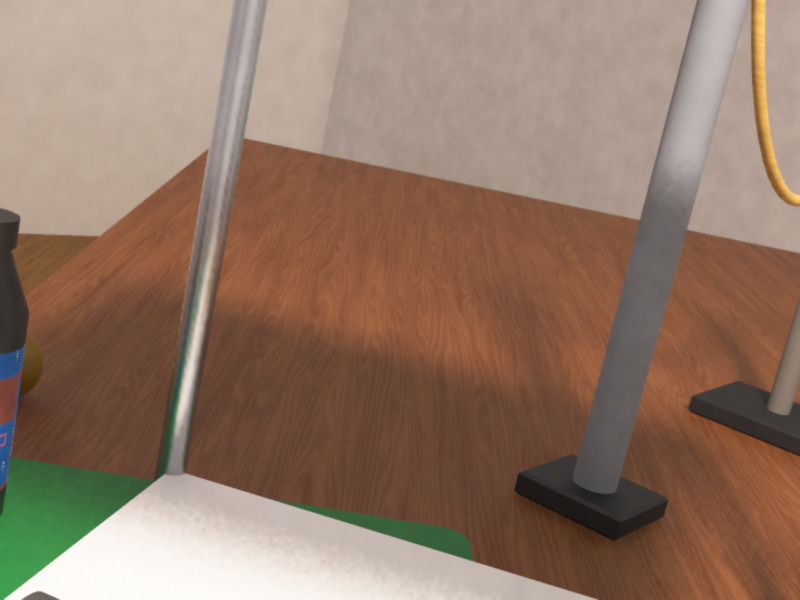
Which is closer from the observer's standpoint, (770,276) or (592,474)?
(592,474)

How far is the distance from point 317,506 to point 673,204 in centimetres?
25.4

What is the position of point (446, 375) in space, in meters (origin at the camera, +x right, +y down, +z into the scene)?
(0.035, 0.057, 0.924)

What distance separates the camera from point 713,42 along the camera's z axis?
652mm

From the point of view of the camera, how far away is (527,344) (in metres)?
1.05

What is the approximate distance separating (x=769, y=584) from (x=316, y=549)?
263mm

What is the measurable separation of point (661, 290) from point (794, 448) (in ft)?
0.95

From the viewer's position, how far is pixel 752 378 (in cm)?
109.9

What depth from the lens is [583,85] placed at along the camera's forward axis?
3.42 metres

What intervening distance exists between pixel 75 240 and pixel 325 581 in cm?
349.1

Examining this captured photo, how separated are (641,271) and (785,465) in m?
0.28

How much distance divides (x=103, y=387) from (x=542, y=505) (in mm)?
278

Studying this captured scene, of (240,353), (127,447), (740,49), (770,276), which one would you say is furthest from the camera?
(740,49)

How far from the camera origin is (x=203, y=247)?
607 mm

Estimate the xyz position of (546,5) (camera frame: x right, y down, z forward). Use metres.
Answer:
(0.422, -0.848, 3.529)

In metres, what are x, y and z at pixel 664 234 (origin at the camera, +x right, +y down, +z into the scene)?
(0.146, -0.036, 0.678)

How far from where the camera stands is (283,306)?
1.01 metres

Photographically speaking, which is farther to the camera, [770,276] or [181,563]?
[770,276]

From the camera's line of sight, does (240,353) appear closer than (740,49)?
Yes

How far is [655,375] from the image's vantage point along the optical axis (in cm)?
104.3

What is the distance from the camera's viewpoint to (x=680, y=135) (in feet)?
2.18

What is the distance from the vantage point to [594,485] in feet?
2.35

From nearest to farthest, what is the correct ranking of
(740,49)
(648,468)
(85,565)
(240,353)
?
(85,565) → (648,468) → (240,353) → (740,49)
